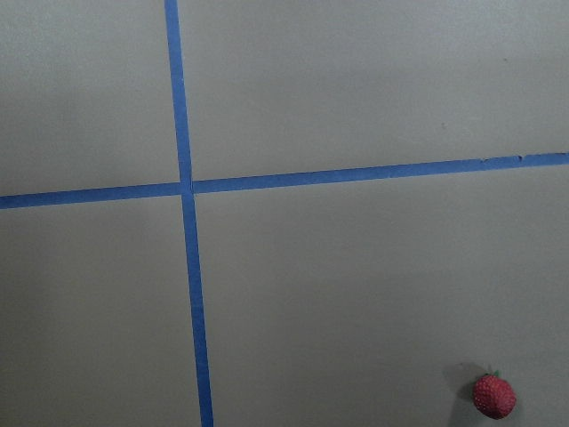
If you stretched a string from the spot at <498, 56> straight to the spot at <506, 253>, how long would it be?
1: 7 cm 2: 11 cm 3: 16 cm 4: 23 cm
3
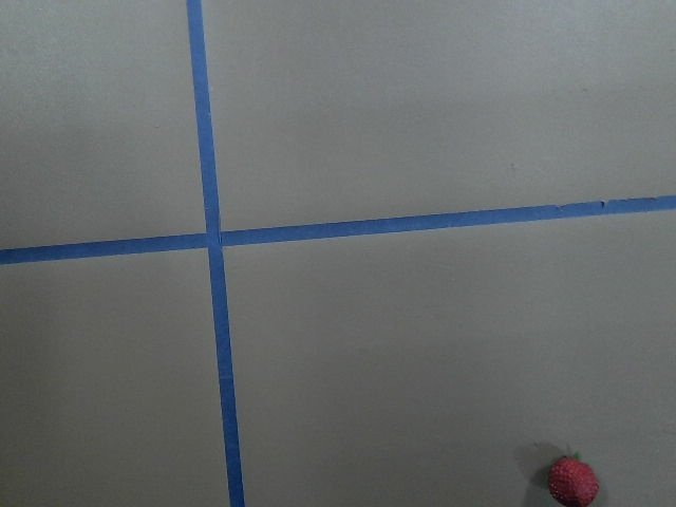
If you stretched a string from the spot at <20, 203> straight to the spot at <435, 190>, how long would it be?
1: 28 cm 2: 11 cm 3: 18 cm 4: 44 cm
1
